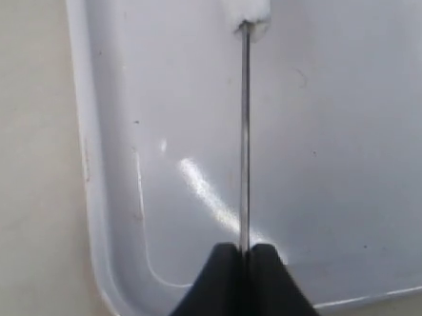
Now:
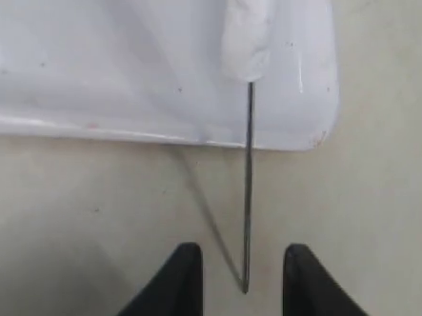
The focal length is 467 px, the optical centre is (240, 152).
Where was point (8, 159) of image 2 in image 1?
out of view
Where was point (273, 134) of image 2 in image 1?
out of view
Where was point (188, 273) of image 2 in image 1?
on the gripper
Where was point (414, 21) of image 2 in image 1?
out of view
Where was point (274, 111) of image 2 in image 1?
out of view
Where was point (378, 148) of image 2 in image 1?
out of view
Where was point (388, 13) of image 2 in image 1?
out of view
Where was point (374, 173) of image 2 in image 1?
out of view
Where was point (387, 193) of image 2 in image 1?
out of view
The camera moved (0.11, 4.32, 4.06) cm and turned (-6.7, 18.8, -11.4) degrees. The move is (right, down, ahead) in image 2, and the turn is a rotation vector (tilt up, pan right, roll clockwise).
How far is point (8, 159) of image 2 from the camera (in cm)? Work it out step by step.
Match in image 1: out of view, so can't triangulate
Depth ~ 13.2 cm
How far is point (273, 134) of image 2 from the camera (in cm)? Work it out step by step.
Match in image 1: out of view, so can't triangulate
Depth ~ 19.3 cm
